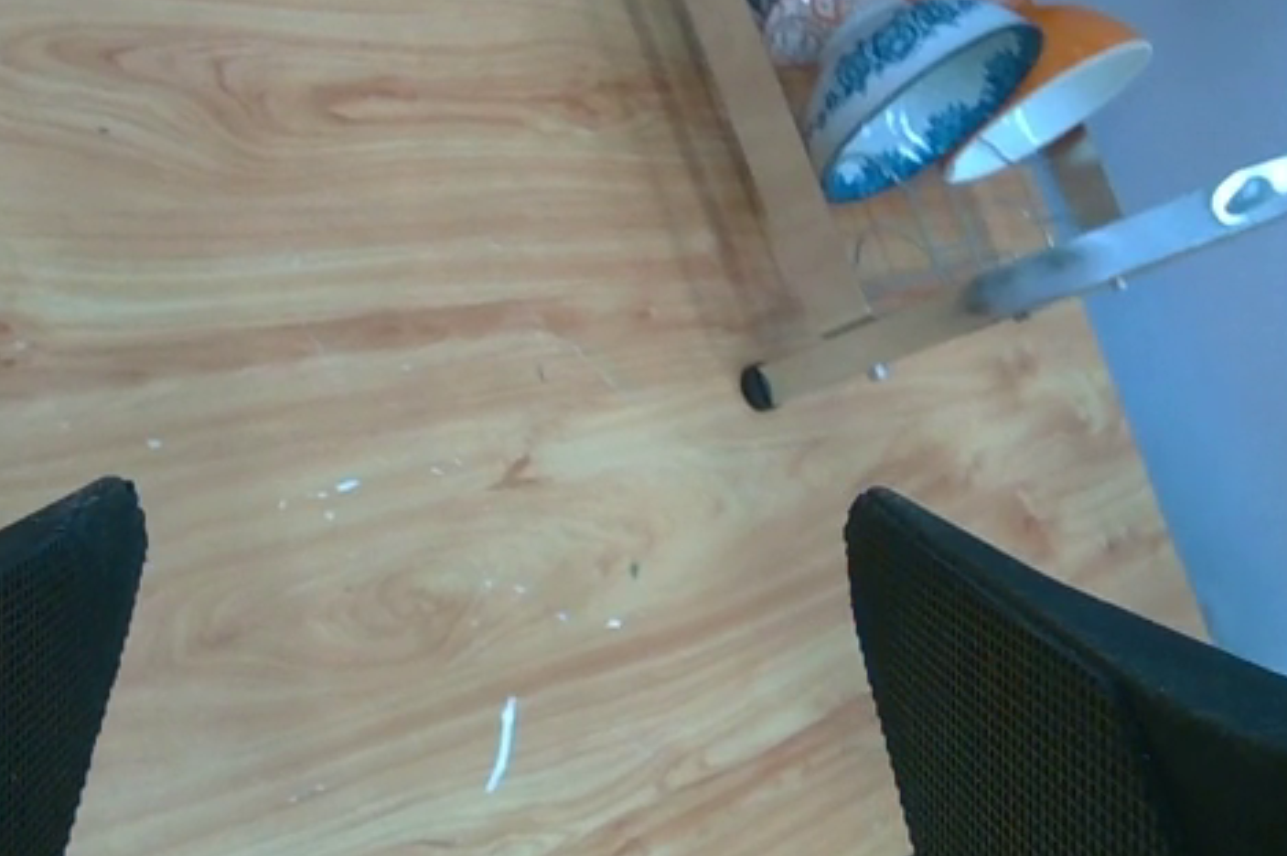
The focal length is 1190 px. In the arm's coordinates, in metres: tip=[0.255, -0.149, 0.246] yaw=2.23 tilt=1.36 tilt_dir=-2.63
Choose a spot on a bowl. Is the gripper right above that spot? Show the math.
Bowl: pixel (904, 64)
Spot straight below the gripper: (5, 713)
Gap right in the image ≈ 0.282 m
Gap up in the image ≈ 0.280 m
Image right, in the arm's axes = (cos(yaw), sin(yaw)) = (cos(2.23), sin(2.23)) = (-0.612, 0.790)
Image up, in the arm's axes = (-sin(yaw), cos(yaw)) = (-0.790, -0.612)
Move = gap right · image right + gap up · image up = 0.282 · (-0.612, 0.790) + 0.280 · (-0.790, -0.612) = (-0.394, 0.051) m
Goal = tip + move = (0.255, -0.149) + (-0.394, 0.051) = (-0.139, -0.098) m
Distance to move = √((-0.394)² + 0.051²) = 0.397 m
Lined up (within 0.02 m)? 0.397 ≥ 0.02, so no
